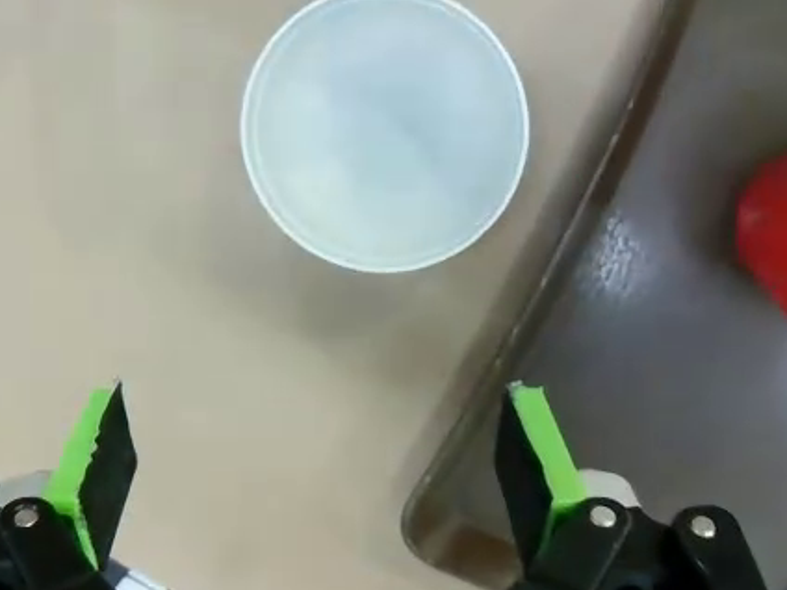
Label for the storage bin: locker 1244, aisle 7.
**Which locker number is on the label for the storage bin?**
The label says locker 1244.

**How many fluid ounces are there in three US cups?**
There are 24 US fluid ounces in three US cups.

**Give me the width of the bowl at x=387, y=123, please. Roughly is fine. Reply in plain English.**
Somewhere near 0.11 m.

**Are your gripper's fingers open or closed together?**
Your fingers are open, with a wide gap between them.

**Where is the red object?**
In the dark tray

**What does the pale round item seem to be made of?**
It seems to be made of translucent plastic.

